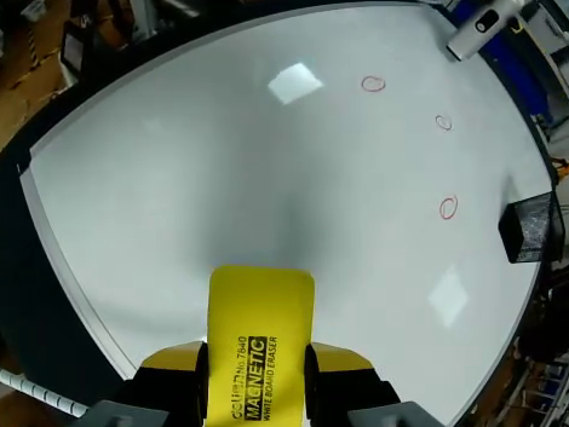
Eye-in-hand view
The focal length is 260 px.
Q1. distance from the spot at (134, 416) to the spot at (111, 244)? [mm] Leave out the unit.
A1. 165

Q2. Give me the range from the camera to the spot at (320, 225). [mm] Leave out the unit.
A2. 209

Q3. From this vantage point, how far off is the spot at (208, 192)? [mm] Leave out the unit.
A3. 195

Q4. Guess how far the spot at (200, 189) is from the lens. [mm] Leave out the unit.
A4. 194

